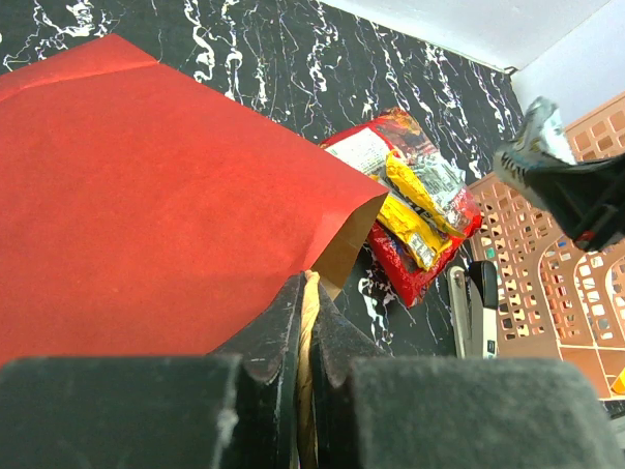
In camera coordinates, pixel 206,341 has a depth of one hundred sixty-one millimetres.
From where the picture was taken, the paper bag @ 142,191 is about two hundred eleven millimetres away.
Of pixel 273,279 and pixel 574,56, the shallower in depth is pixel 273,279.
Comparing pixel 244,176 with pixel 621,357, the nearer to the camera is pixel 244,176.
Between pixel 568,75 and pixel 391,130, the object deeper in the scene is pixel 568,75.
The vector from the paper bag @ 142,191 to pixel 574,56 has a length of nine hundred eighty-four millimetres.
